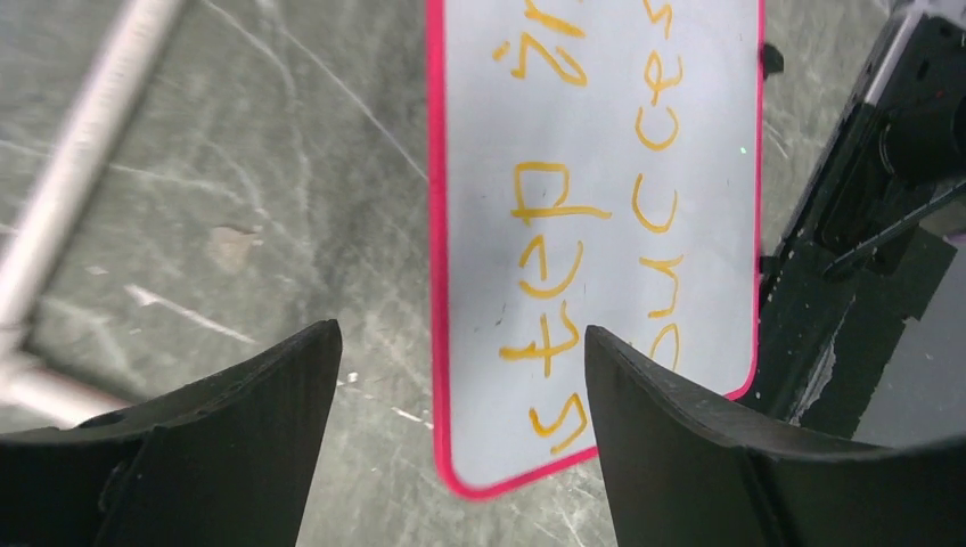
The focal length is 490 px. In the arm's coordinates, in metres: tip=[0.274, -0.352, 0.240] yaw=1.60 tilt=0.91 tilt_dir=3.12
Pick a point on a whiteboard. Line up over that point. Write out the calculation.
Whiteboard: pixel (595, 96)
Going straight down, the gripper lands at: (458, 322)
Offset right in the image ≈ 0.067 m
Offset up in the image ≈ 0.110 m
Image right, in the arm's axes = (cos(yaw), sin(yaw)) = (cos(1.60), sin(1.60)) = (-0.029, 1.000)
Image up, in the arm's axes = (-sin(yaw), cos(yaw)) = (-1.000, -0.029)
Move = offset right × image right + offset up × image up = 0.067 × (-0.029, 1.000) + 0.110 × (-1.000, -0.029) = (-0.112, 0.064) m
New position = tip + move = (0.274, -0.352) + (-0.112, 0.064) = (0.162, -0.288) m
Distance to move = √((-0.112)² + 0.064²) = 0.129 m
Lined up before the move (within 0.02 m)? 0.129 ≥ 0.02, so no
